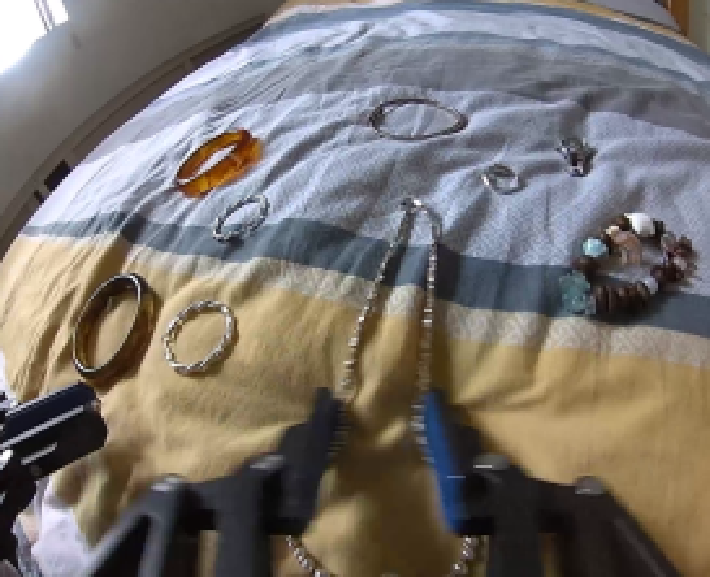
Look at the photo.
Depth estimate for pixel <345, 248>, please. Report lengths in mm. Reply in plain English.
Maybe 152 mm.
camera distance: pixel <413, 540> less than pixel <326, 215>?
Yes
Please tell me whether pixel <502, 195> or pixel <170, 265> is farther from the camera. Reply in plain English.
Pixel <170, 265> is the farther one.
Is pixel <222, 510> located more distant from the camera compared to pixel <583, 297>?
No
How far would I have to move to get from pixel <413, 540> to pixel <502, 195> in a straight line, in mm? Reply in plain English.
The distance is about 155 mm.
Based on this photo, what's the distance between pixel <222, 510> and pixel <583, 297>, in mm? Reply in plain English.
The distance is about 137 mm.
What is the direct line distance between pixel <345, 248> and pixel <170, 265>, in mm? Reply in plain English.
118 mm
